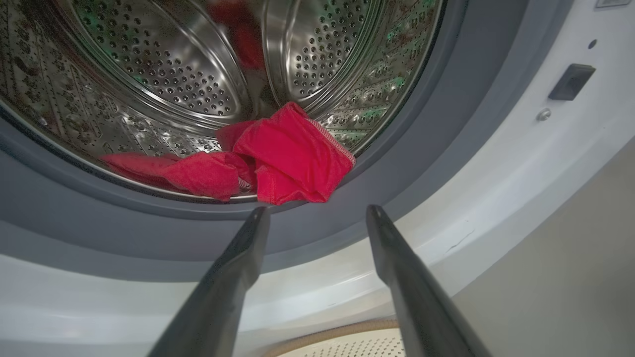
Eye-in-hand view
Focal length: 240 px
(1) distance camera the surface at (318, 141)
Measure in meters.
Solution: Roughly 0.230m.
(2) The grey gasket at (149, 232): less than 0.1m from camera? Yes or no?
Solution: no
